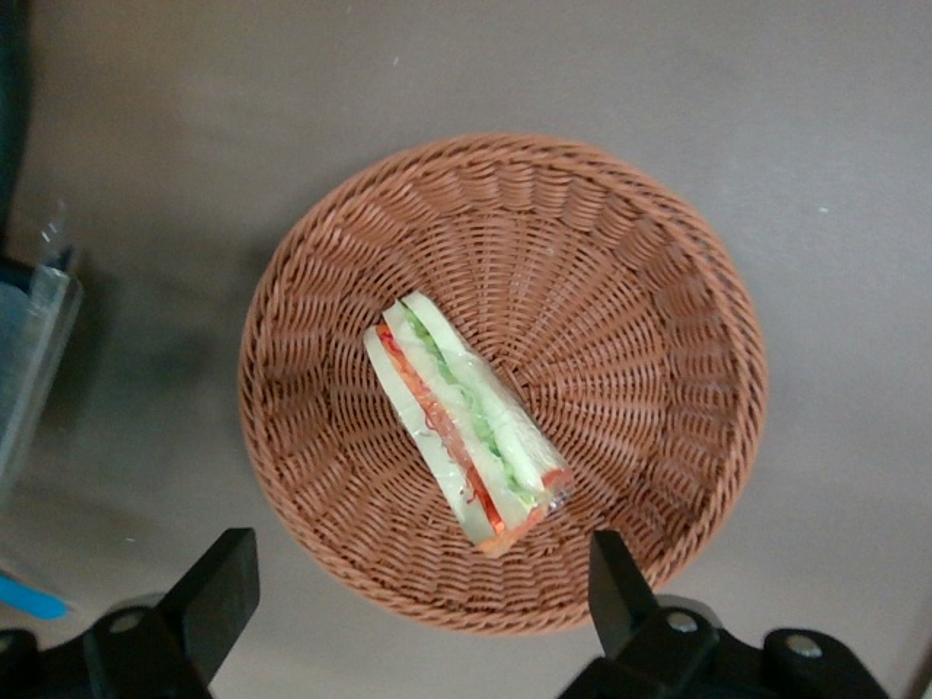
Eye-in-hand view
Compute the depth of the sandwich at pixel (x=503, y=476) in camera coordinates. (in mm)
Maybe 257 mm.
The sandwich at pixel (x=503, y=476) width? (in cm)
It measures about 5.2 cm.
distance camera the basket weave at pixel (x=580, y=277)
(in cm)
I'd estimate 33.5 cm.
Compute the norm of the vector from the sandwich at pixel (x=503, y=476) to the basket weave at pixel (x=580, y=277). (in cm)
Roughly 13.8 cm in a straight line.
